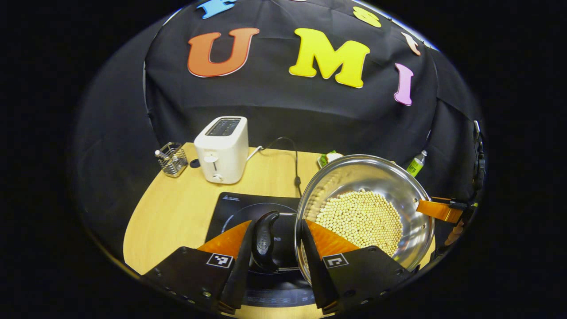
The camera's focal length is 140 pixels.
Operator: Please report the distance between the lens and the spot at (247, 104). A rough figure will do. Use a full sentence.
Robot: The z-distance from the camera to the spot at (247, 104) is 527 millimetres.
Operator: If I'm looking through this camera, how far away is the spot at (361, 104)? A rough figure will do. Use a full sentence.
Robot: Seen from the camera, the spot at (361, 104) lies at a depth of 528 millimetres.
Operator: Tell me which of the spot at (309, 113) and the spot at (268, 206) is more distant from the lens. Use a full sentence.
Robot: As for the spot at (309, 113) and the spot at (268, 206), the farther away is the spot at (309, 113).
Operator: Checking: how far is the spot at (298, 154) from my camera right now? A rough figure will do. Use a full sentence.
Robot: The z-distance from the camera to the spot at (298, 154) is 599 millimetres.
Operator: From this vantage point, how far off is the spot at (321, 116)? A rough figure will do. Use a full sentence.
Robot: From the viewpoint of this photo, the spot at (321, 116) is 589 millimetres away.
